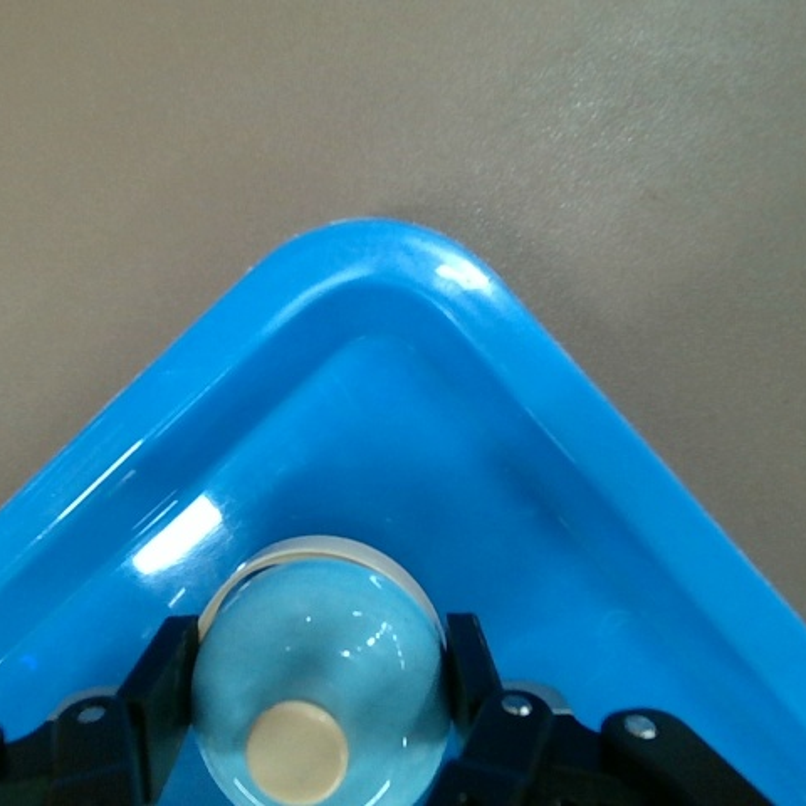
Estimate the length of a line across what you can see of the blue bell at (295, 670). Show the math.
True span ≈ 5.4 cm
Edge pixels: (193, 670), (445, 670)
Span in the image = 445 − 193 = 252 px
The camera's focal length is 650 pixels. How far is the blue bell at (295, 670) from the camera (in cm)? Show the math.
Distance = focal length × true span / span in the image = 650 × 5.4 / 252 = 13.9 cm
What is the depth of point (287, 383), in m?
0.165
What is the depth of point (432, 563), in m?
0.174
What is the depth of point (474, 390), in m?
0.159
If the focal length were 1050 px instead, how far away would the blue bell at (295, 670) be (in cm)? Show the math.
Distance = focal length × true span / span in the image = 1050 × 5.4 / 252 = 22.5 cm
